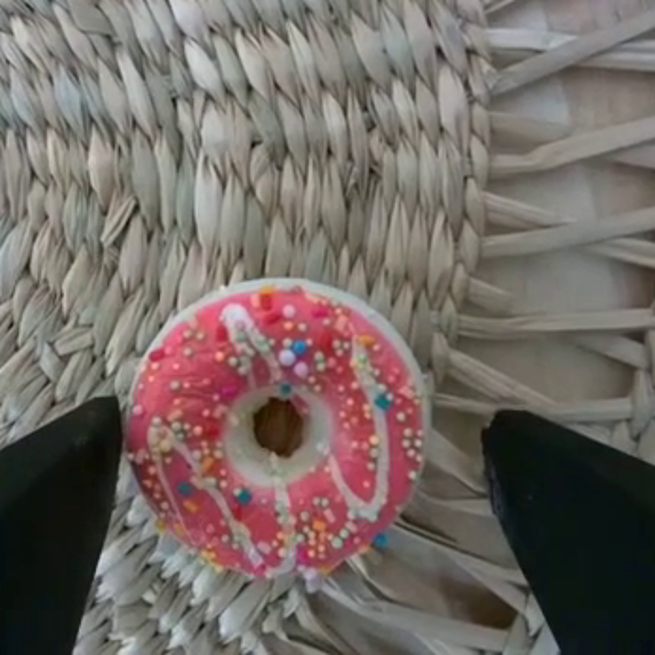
Distance of the pink-iced toy donut from the gripper fingertips? (in centimeters) -> 1.0
